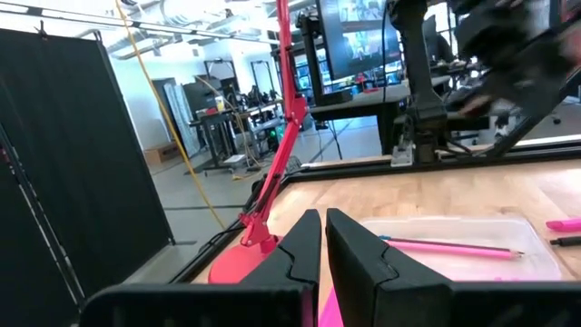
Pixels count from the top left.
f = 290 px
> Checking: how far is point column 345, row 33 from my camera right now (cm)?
Roughly 124.8 centimetres
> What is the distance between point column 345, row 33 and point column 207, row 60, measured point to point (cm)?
Roughly 447.5 centimetres
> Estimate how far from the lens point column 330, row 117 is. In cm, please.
Roughly 129.3 centimetres
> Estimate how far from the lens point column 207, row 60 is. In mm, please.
Roughly 5165 millimetres
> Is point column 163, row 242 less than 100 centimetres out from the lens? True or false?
False
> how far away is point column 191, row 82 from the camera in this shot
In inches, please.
Roughly 202.4 inches
